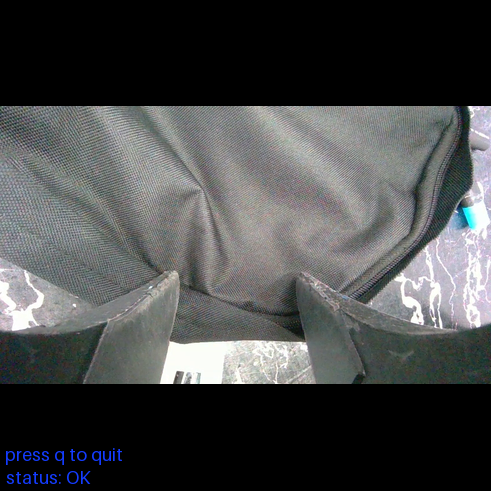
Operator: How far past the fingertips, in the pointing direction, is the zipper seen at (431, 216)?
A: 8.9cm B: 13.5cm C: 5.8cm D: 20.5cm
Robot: C
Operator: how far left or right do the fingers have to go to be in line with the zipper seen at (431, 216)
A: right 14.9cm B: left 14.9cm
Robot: A
